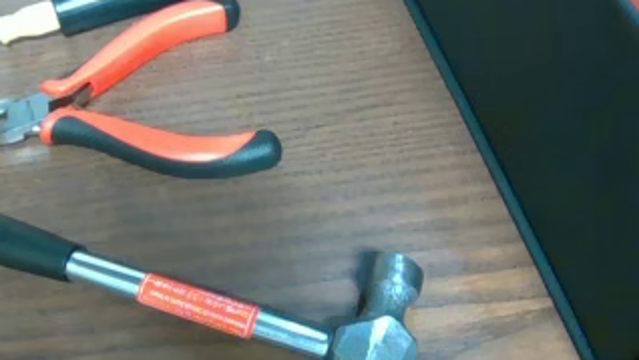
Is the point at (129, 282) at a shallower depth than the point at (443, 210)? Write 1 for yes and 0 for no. 1
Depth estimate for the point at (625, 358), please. 182mm
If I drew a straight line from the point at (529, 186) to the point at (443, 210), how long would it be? 26mm
